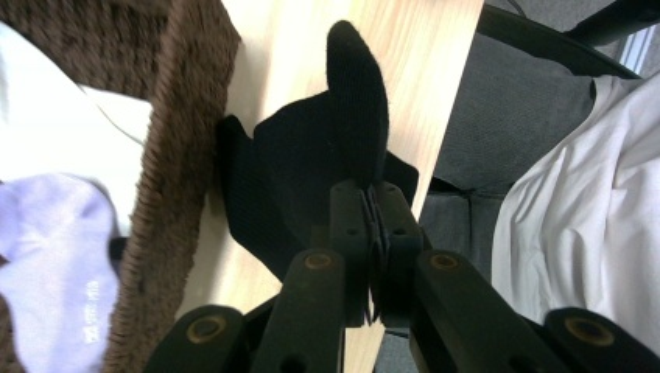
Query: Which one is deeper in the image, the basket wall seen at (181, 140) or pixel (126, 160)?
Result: Pixel (126, 160).
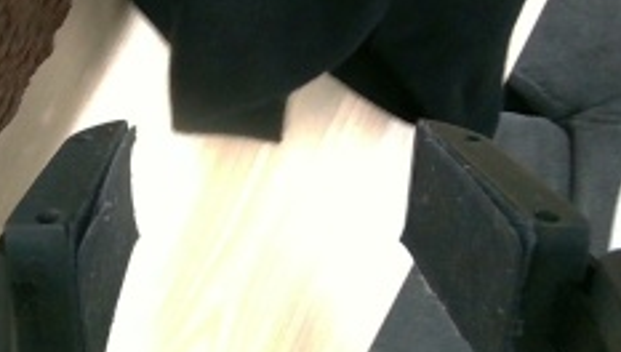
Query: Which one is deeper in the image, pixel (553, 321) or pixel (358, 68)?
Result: Pixel (358, 68).
